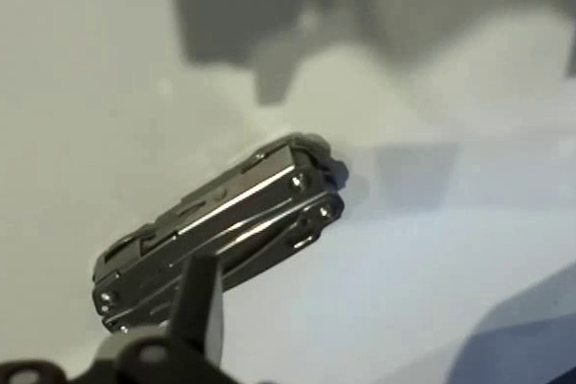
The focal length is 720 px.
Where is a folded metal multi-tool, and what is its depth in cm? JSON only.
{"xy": [216, 231], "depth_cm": 23.1}
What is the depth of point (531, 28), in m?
0.219
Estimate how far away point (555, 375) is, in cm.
35.9
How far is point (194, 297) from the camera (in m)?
0.136
